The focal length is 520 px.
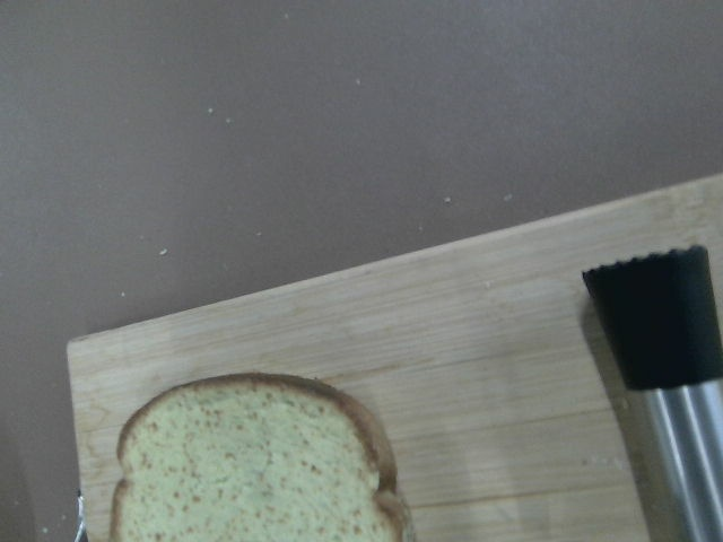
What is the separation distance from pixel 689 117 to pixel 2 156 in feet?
1.08

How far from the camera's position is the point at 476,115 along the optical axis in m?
0.21

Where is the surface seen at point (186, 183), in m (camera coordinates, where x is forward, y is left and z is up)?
(0.246, 0.083, 0.040)

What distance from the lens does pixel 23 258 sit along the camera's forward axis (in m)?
0.27

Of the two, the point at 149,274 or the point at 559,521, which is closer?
the point at 559,521

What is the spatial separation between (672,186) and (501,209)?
0.187 feet

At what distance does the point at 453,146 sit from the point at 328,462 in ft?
0.42

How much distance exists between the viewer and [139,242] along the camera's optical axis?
0.25 m

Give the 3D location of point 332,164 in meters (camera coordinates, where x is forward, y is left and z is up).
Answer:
(0.224, 0.013, 0.045)

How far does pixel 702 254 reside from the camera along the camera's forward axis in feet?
0.47

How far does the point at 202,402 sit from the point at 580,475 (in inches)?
5.23

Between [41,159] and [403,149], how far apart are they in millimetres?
198

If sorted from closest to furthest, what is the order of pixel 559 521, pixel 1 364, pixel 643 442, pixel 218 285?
pixel 643 442 < pixel 559 521 < pixel 218 285 < pixel 1 364

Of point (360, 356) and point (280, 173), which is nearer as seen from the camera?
point (360, 356)

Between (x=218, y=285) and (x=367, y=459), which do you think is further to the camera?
(x=218, y=285)

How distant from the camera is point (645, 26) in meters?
0.19

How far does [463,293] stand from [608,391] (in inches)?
2.24

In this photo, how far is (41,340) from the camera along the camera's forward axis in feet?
0.86

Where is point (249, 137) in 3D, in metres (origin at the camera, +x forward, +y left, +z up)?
(0.238, 0.052, 0.060)

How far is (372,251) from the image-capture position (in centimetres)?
21.3

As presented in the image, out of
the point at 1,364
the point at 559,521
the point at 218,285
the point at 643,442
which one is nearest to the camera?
the point at 643,442

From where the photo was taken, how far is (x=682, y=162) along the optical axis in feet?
0.60

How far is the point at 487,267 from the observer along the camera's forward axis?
7.36 inches
